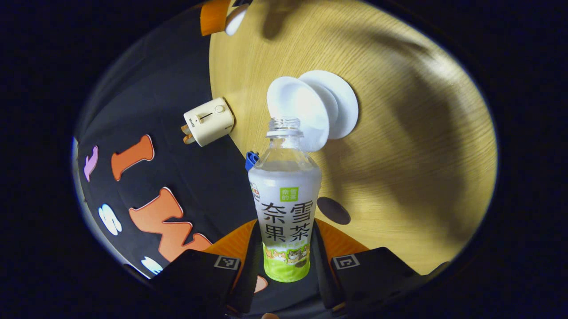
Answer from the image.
Question: Is pixel 187,145 nearer to the camera than pixel 317,188, or the other way round?
Answer: pixel 317,188

Question: Is the separation between pixel 278,196 and the camera under 7 inches? Return a boolean.
Answer: true

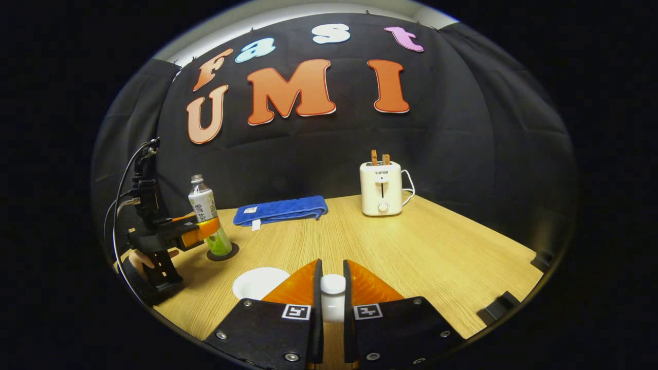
Question: Is the white lid @ 332,284 nearer to the camera than pixel 432,250, or the other way round?
Answer: the white lid @ 332,284

Question: Is the separation between pixel 314,154 and the camera under 10 inches? Return a boolean.
Answer: false

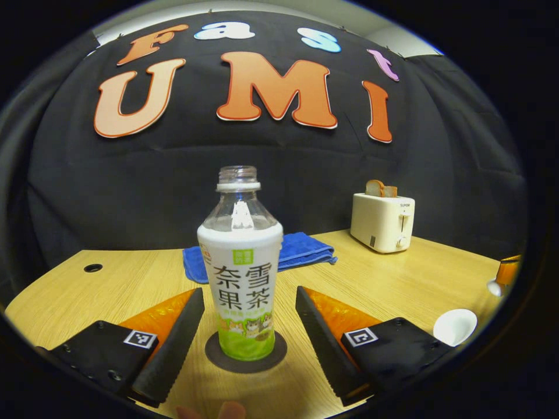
Question: Is pixel 142,336 nearer to the camera than pixel 308,132, or the other way round?
Answer: pixel 142,336

Question: Is the separation between pixel 188,112 and the camera under 7 inches? Return a boolean.
Answer: false

